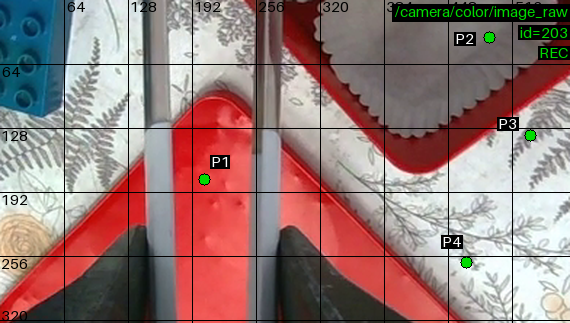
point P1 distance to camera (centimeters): 29
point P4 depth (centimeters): 29
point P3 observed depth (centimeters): 26
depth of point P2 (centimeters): 25
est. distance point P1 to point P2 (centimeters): 13
